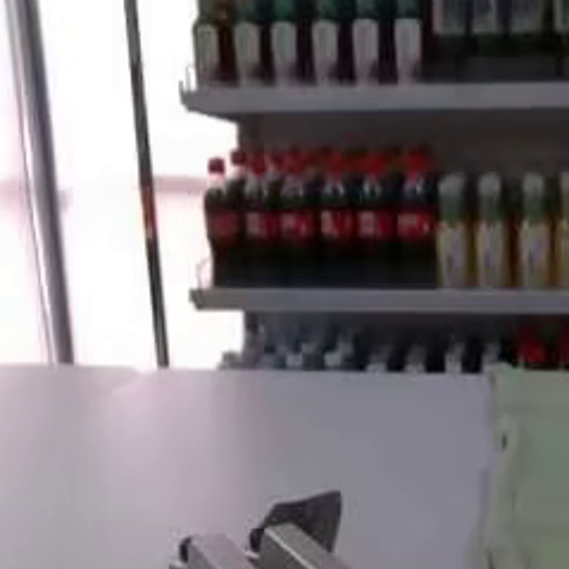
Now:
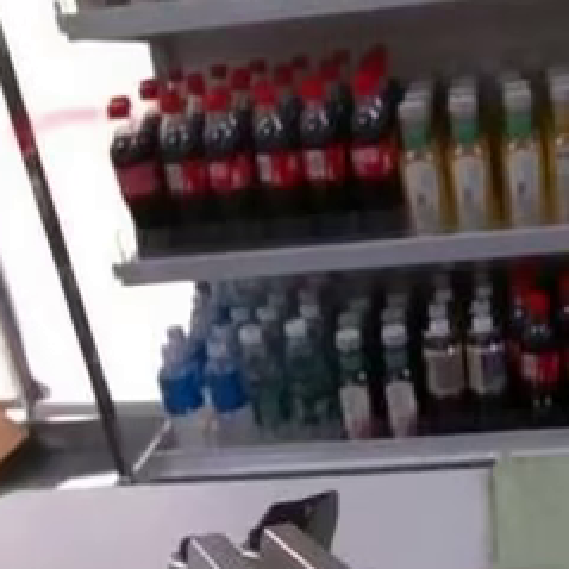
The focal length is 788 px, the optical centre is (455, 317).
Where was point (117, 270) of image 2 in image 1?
[193, 294]
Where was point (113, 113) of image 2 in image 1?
[211, 169]
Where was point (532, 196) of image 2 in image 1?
[539, 265]
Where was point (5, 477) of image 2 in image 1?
hidden
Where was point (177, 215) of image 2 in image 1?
[249, 255]
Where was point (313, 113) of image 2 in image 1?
[370, 183]
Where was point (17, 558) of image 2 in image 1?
[176, 392]
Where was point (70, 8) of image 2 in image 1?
[191, 86]
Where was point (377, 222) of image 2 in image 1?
[412, 276]
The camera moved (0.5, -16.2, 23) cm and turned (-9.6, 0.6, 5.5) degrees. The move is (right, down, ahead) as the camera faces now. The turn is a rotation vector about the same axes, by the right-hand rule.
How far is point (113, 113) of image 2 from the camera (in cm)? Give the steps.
In image 1: (211, 169)
Lens distortion: small
Without the rotation = (211, 169) rotated by (9.6, -0.6, -5.5) degrees = (170, 52)
Shift in y = 52 - 113 = -61 px
Pixels from centre = 52 - 317 = -265 px
Depth = (focal length * move down - pixels from centre * move ahead) / shift = (788 * (-16.2) - (-265) * 23) / (-61) = (-12765.6 - (-6095)) / (-61) = -6670.6 / (-61) = 109.4 cm
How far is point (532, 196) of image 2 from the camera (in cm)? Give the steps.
In image 1: (539, 265)
Lens distortion: small
Without the rotation = (539, 265) rotated by (9.6, -0.6, -5.5) degrees = (521, 122)
Shift in y = 122 - 196 = -74 px
Pixels from centre = 122 - 317 = -195 px
Depth = (focal length * move down - pixels from centre * move ahead) / shift = (788 * (-16.2) - (-195) * 23) / (-74) = (-12765.6 - (-4485)) / (-74) = -8280.6 / (-74) = 111.9 cm
